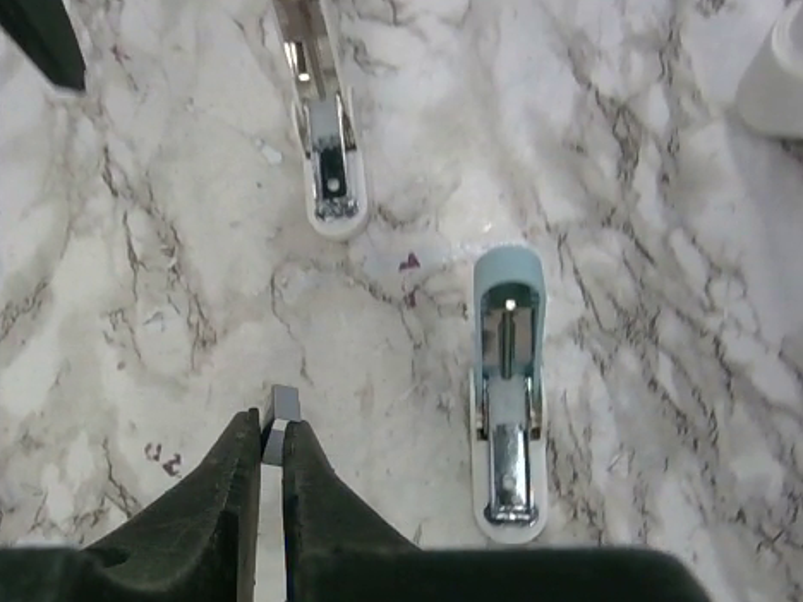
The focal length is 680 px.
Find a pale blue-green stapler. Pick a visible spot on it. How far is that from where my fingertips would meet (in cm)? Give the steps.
Where the fingertips would meet: pixel (277, 438), depth ≈ 14.9 cm
Pale blue-green stapler: pixel (508, 383), depth ≈ 24.9 cm
Ahead = object depth - fingertip depth = 24.9 - 14.9 = 10.0 cm
Right of the fingertips ≈ 8.2 cm
Down from the fingertips ≈ -0.7 cm
Total distance = √(ahead² + right² + down²) = √(10.0² + 8.2² + (-0.7)²) = 13.0 cm
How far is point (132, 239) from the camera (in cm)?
33.0
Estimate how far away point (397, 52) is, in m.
0.317
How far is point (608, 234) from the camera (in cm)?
27.4
